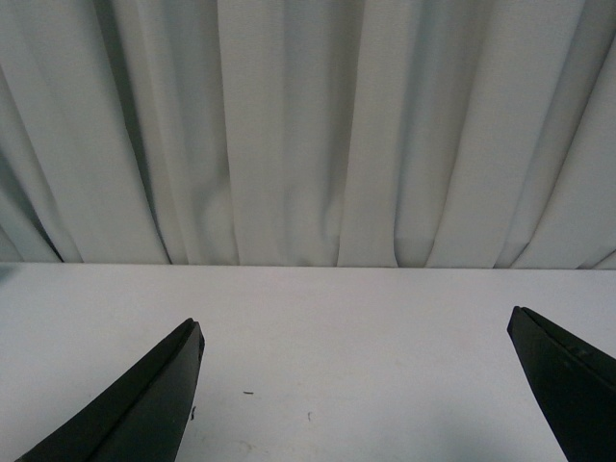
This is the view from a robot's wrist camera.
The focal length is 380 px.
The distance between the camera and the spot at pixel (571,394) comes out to 8 cm.
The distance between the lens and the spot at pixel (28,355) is 42 cm.
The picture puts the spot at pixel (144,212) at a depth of 50 cm.
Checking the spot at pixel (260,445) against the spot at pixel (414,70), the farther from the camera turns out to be the spot at pixel (414,70).
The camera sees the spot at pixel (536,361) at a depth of 9 cm.
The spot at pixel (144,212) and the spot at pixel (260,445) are 32 cm apart.
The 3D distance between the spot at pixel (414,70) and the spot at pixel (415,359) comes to 30 cm.
